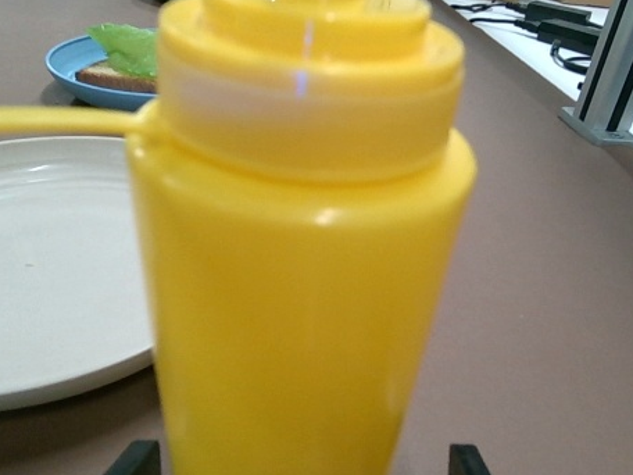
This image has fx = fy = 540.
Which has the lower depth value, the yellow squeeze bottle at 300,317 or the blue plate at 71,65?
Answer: The yellow squeeze bottle.
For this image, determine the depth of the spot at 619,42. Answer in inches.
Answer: 17.5 in.
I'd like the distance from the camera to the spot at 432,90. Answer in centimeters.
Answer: 6.2 cm.
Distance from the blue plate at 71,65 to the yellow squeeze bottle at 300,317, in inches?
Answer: 18.6 in.
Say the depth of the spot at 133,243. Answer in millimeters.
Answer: 271 mm.
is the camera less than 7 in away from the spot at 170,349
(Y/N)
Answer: Y.
